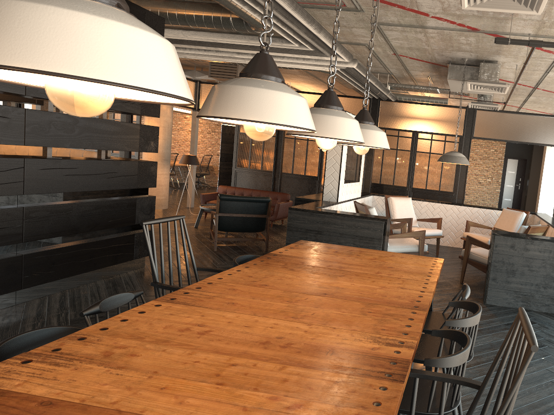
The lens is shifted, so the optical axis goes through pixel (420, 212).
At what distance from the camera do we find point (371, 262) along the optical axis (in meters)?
3.06

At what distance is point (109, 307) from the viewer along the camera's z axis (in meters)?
2.08

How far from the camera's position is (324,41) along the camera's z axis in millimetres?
4897

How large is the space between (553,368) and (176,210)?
8.43 metres

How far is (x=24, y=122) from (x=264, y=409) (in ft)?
12.1

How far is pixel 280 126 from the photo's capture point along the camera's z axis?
63.5 inches

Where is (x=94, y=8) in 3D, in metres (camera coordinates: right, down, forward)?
(-0.50, -0.31, 0.69)

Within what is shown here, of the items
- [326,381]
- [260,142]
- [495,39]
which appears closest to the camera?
[326,381]

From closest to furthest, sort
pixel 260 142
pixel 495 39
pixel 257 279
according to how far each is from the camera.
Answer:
pixel 257 279, pixel 495 39, pixel 260 142

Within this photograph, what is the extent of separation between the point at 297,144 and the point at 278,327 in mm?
9340

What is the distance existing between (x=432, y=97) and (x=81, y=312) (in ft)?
28.1

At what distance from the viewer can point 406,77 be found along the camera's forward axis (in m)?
8.60

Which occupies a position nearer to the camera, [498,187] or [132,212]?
[132,212]

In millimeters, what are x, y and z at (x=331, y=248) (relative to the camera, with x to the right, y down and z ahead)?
(-662, 274, 3396)

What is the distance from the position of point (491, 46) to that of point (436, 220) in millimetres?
2978

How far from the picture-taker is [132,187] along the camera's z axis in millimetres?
4688

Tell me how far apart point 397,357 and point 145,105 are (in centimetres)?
450

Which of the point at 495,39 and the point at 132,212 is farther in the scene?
the point at 132,212

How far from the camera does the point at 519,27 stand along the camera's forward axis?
4.95 m

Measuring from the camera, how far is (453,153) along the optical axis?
6.66 meters

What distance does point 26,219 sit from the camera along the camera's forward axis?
11.8ft

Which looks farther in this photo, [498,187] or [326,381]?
[498,187]

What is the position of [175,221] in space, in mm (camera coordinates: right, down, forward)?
(-1441, 55, 2651)
